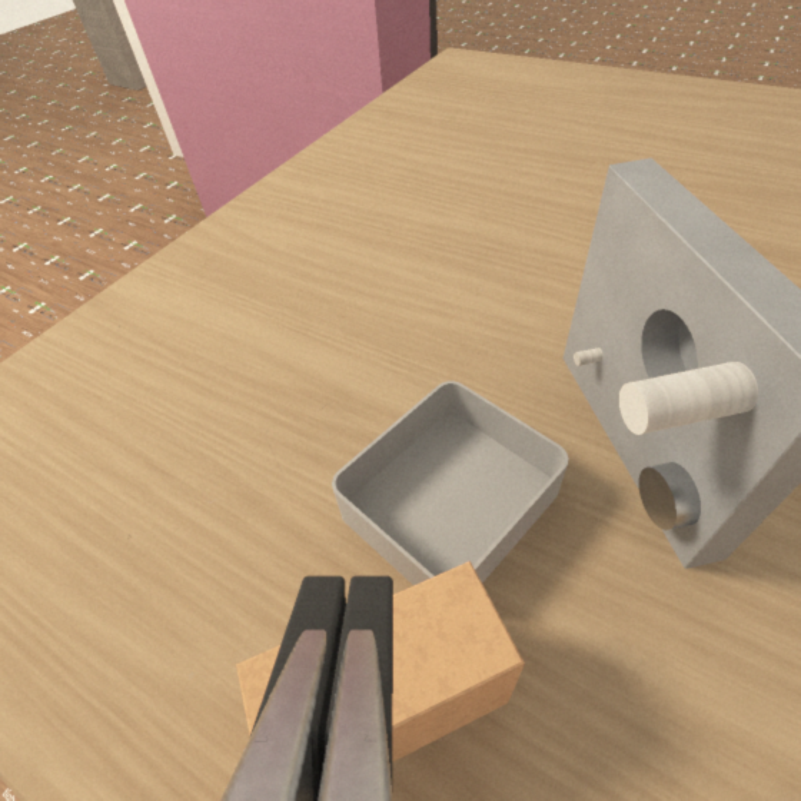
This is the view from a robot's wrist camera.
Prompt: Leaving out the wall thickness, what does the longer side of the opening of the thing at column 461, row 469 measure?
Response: roughly 89 millimeters

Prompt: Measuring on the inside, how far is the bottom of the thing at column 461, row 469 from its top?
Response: roughly 27 millimeters

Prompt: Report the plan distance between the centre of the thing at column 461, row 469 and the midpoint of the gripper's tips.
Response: roughly 105 millimeters

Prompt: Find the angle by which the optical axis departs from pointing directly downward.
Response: roughly 40°

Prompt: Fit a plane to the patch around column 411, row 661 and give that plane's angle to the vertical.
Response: roughly 90°

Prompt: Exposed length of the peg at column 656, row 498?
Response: roughly 11 millimeters

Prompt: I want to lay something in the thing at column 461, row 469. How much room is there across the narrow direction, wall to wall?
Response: roughly 77 millimeters

